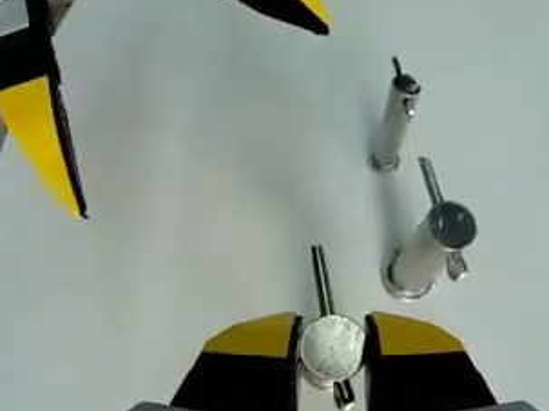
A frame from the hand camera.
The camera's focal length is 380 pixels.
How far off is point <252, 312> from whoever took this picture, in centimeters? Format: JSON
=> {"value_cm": 17.9}
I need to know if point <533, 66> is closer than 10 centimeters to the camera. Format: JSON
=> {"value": false}
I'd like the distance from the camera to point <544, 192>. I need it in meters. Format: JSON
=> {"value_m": 0.195}
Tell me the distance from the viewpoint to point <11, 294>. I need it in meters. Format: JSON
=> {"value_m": 0.183}
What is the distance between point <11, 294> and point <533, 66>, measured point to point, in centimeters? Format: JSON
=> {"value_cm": 40.3}
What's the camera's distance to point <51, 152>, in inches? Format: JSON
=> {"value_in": 4.2}
